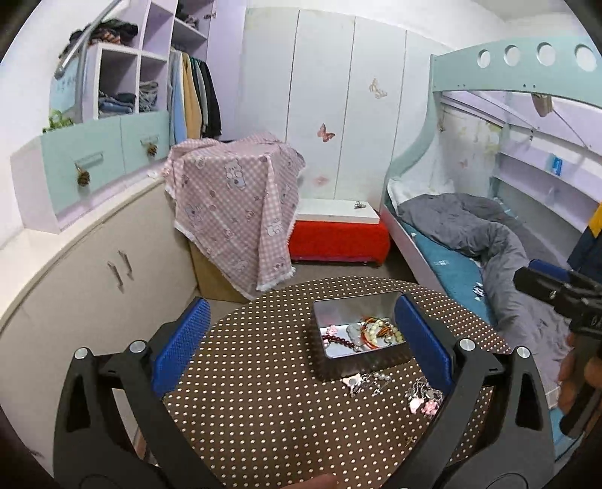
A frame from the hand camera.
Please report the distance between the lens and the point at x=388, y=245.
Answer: roughly 152.9 centimetres
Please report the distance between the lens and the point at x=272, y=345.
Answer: roughly 30.4 centimetres
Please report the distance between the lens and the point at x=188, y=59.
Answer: roughly 85.0 centimetres
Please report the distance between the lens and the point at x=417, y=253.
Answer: roughly 114.7 centimetres
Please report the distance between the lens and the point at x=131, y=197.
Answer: roughly 63.9 centimetres
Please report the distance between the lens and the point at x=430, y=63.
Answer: roughly 118.9 centimetres
